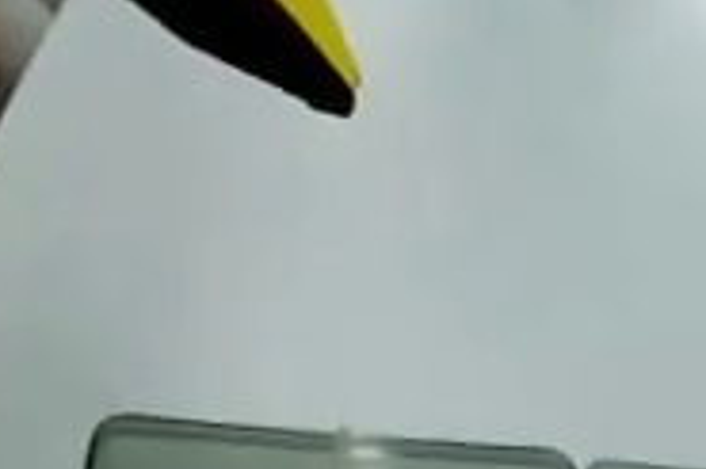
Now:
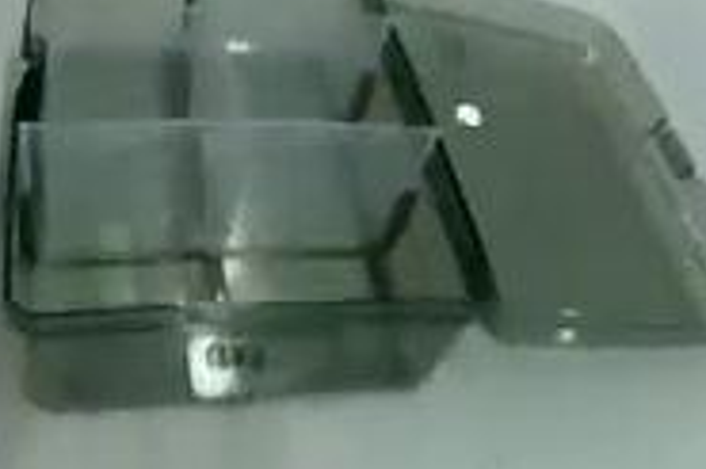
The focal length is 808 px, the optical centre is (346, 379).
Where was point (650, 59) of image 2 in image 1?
out of view
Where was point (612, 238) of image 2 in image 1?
out of view
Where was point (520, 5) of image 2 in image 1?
out of view
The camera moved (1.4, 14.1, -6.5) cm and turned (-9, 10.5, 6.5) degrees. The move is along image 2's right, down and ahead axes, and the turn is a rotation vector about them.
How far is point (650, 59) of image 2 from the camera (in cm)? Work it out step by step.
In image 1: out of view, so can't triangulate
Depth by eye ≈ 38.0 cm
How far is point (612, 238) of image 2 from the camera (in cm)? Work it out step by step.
In image 1: out of view, so can't triangulate
Depth by eye ≈ 25.3 cm
